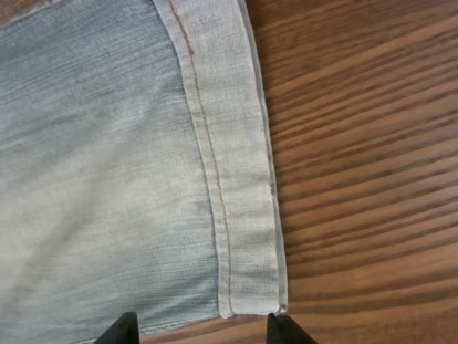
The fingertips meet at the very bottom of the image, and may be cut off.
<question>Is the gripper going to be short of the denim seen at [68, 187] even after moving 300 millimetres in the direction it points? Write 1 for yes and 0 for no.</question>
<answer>0</answer>
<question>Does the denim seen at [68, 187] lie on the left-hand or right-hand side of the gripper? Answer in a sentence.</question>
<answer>The denim seen at [68, 187] is positioned to the gripper's left.</answer>
